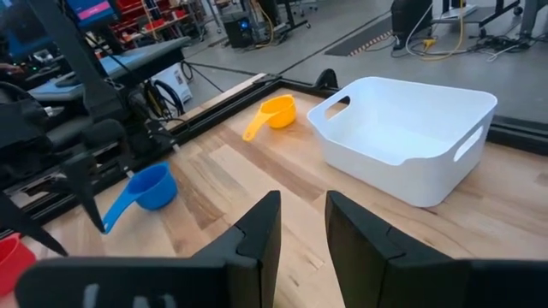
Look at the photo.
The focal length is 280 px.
Which way does the blue handle travel if it's shoved inward, toward the photo's middle, right or left?
right
Would the blue handle survive a crop that discards everything to the right of the gripper?
yes
The white basket at (402, 139) would fall on which page of a book spread, right or left, if the image is printed as-is?
right
